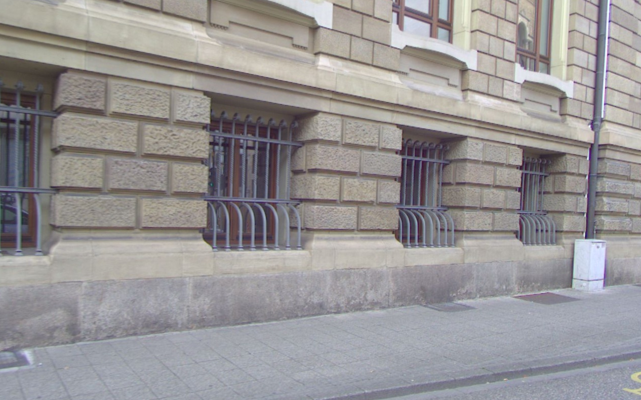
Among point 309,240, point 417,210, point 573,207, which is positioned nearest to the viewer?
point 309,240

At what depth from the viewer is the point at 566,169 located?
11.1 m

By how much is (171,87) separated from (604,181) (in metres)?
9.87

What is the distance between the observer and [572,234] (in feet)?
35.8

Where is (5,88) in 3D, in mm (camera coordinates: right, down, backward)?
(-3375, -1154, -5017)

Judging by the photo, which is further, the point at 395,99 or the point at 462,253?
the point at 462,253

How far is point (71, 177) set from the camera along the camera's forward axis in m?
4.80

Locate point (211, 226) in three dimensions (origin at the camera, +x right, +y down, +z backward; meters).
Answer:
(-1.34, 0.31, -6.00)

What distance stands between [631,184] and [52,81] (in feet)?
41.0

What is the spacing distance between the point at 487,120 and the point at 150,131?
20.4 feet

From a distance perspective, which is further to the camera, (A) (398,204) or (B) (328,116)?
(A) (398,204)

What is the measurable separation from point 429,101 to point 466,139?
1.18m

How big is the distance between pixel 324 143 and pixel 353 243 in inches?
56.5

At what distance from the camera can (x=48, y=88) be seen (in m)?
4.92

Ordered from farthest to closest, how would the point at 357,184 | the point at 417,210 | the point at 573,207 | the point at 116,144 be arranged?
1. the point at 573,207
2. the point at 417,210
3. the point at 357,184
4. the point at 116,144

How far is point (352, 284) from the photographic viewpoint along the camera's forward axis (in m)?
7.15

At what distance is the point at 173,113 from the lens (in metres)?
5.50

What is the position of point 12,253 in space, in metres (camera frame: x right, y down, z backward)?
(-2.97, 0.49, -4.49)

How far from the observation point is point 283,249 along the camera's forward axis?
6.41 m

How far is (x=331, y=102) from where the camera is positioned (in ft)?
22.9

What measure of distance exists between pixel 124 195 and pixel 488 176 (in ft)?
21.7

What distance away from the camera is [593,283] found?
10.9 meters

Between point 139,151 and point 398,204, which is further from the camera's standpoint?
point 398,204
